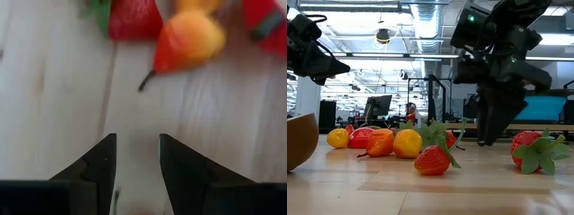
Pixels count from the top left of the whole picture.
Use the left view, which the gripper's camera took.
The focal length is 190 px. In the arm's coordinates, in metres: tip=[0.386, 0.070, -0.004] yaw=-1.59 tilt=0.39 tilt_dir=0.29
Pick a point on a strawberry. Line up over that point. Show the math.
Strawberry: pixel (131, 17)
Where the gripper would land: (139, 139)
Error right in the picture ≈ -0.003 m
Error up in the picture ≈ 0.062 m
Picture right, in the arm's axes = (cos(yaw), sin(yaw)) = (cos(-1.59), sin(-1.59)) = (-0.019, -1.000)
Picture up, in the arm's axes = (-sin(yaw), cos(yaw)) = (1.000, -0.019)
Move = error right × picture right + error up × picture up = -0.003 × (-0.019, -1.000) + 0.062 × (1.000, -0.019) = (0.062, 0.002) m
Target = tip + move = (0.386, 0.070) + (0.062, 0.002) = (0.448, 0.072) m
Length of the move = √(0.062² + 0.002²) = 0.062 m
Lined up already (within 0.02 m)? 0.062 ≥ 0.02, so no
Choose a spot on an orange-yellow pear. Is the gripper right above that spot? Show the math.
Orange-yellow pear: pixel (187, 39)
Where the gripper would land: (139, 139)
Error right in the picture ≈ 0.023 m
Error up in the picture ≈ 0.050 m
Picture right, in the arm's axes = (cos(yaw), sin(yaw)) = (cos(-1.59), sin(-1.59)) = (-0.019, -1.000)
Picture up, in the arm's axes = (-sin(yaw), cos(yaw)) = (1.000, -0.019)
Move = error right × picture right + error up × picture up = 0.023 × (-0.019, -1.000) + 0.050 × (1.000, -0.019) = (0.050, -0.024) m
Target = tip + move = (0.386, 0.070) + (0.050, -0.024) = (0.436, 0.046) m
Length of the move = √(0.050² + (-0.024)²) = 0.055 m
Lined up (within 0.02 m)? 0.055 ≥ 0.02, so no
